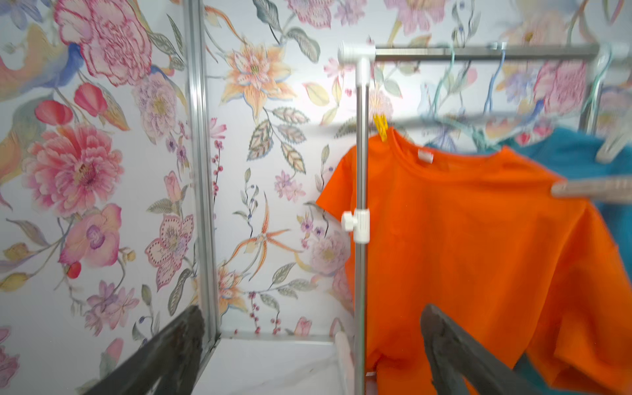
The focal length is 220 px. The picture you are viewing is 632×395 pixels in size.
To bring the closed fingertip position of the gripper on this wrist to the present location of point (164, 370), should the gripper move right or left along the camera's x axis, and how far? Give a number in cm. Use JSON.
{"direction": "left", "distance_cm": 4.9}

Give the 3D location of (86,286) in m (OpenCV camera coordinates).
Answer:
(-0.357, 0.139, 0.348)

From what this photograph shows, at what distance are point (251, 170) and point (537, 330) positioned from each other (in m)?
0.611

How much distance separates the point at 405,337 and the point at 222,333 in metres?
0.538

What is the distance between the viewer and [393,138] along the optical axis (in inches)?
16.74

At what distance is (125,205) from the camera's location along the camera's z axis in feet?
1.351

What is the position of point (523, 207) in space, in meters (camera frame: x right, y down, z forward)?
(0.249, 0.016, 0.262)

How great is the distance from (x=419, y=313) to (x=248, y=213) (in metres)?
0.479

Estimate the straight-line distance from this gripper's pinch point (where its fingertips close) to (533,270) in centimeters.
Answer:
30.9

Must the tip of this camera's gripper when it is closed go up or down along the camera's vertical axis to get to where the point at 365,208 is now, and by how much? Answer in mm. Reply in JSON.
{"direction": "up", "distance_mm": 26}

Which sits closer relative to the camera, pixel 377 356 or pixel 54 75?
pixel 54 75

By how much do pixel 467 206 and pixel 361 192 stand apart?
0.497ft

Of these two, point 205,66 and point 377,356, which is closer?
point 377,356

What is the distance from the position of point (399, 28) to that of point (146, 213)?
72.6 centimetres

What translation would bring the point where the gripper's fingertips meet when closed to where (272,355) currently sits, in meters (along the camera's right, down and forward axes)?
(-0.109, 0.354, 0.491)

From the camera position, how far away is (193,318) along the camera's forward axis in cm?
8.9

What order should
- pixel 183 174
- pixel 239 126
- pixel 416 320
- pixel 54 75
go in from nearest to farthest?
pixel 54 75 → pixel 416 320 → pixel 183 174 → pixel 239 126

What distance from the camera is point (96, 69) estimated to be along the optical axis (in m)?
0.354

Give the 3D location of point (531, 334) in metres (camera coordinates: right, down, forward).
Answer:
(0.259, 0.158, 0.263)

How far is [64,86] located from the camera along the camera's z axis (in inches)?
12.34

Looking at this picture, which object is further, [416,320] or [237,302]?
[237,302]

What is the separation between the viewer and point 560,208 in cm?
23.5

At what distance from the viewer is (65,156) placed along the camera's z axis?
316 millimetres

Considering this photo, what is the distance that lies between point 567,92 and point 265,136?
0.799 m

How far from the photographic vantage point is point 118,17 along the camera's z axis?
0.382m

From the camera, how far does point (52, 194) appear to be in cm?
30.2

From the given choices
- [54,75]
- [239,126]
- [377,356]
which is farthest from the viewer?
[239,126]
